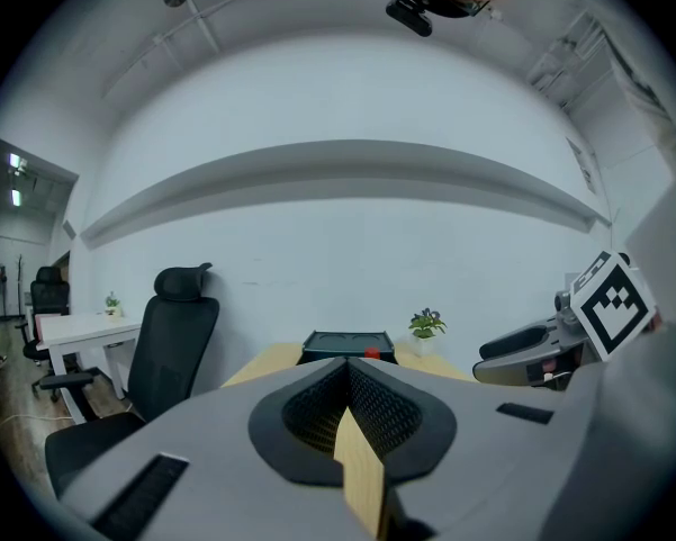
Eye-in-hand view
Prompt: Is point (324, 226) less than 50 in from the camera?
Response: yep

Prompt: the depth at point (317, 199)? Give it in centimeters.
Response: approx. 68 cm

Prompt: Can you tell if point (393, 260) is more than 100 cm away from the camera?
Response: nope

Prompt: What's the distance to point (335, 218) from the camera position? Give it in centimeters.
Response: approx. 67 cm

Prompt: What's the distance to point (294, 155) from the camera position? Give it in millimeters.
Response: approx. 592 mm

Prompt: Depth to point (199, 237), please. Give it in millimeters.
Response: approx. 702 mm

